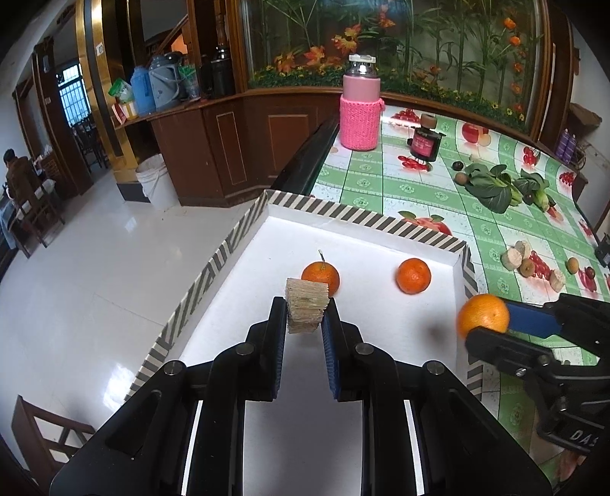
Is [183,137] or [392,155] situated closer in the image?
[392,155]

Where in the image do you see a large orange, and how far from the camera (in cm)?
(483, 316), 9.5 cm

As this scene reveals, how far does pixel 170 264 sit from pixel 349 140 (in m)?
1.215

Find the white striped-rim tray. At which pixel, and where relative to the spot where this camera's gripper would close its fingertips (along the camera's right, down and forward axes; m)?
(366,219), offset (0.064, -0.065, 0.098)

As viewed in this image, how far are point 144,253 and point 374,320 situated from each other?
1539mm

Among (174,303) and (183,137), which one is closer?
(174,303)

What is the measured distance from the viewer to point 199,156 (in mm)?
1245

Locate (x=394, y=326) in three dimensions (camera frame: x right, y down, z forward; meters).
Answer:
(0.077, 0.064, 0.179)

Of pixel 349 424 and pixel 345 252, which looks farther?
pixel 345 252

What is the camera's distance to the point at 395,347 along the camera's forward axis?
6.54 inches

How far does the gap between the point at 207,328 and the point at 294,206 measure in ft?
0.488

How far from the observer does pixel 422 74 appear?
86.5cm

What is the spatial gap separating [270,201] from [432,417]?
0.238 metres

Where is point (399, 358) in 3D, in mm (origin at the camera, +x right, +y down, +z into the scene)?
(76, 86, 160)

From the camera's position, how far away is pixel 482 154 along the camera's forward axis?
42.6 cm

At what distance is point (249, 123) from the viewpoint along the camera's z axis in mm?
1211

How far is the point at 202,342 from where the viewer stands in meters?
0.165

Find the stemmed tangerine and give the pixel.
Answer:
(321, 277)

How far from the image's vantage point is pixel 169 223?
1.455 metres

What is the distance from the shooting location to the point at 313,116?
1113 millimetres
